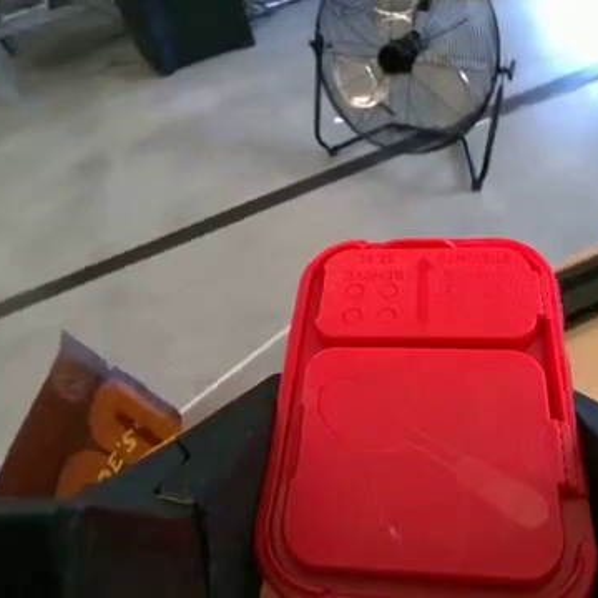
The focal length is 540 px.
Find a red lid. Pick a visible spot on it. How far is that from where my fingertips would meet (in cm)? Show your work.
Where the fingertips would meet: at (405, 398), depth ≈ 11.0 cm
Red lid: at (426, 434), depth ≈ 8.1 cm
Ahead = object depth - fingertip depth = 8.1 - 11.0 = -2.9 cm
Right of the fingertips ≈ 0.0 cm
Down from the fingertips ≈ 0.0 cm
Total distance = √(ahead² + right² + down²) = √((-2.9)² + 0.0² + 0.0²) = 2.9 cm
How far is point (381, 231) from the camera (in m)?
1.507
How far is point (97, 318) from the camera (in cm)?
146.9
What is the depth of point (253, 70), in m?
2.211
